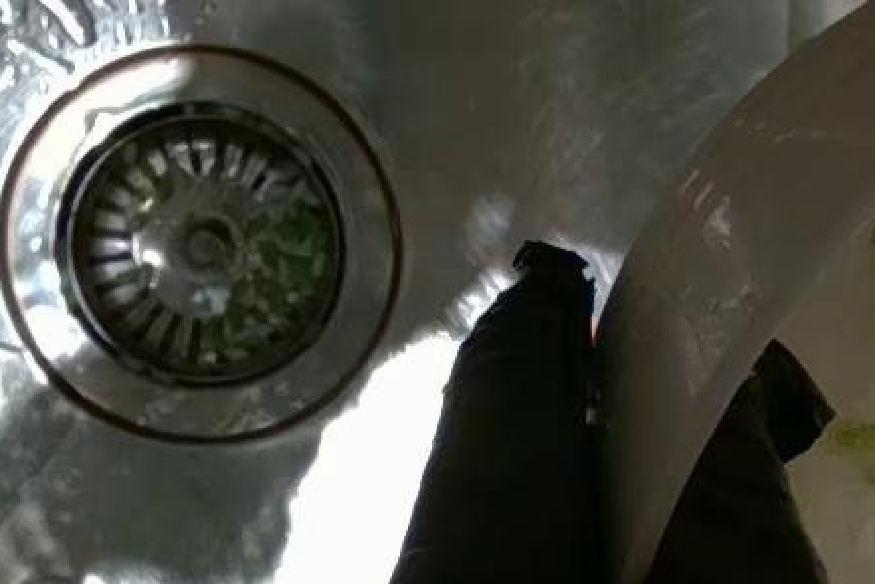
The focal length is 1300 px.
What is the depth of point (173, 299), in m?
0.40
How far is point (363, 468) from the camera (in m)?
0.42
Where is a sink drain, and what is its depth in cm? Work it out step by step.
Location: (194, 234)
Edges: (0, 243), (396, 243)
Size in pixels = 396 - 0 = 396 px
Physical size ≈ 12.0 cm
Distance = focal length × physical size / size in pixels = 1300 × 12.0 / 396 = 39.4 cm
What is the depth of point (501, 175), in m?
0.40
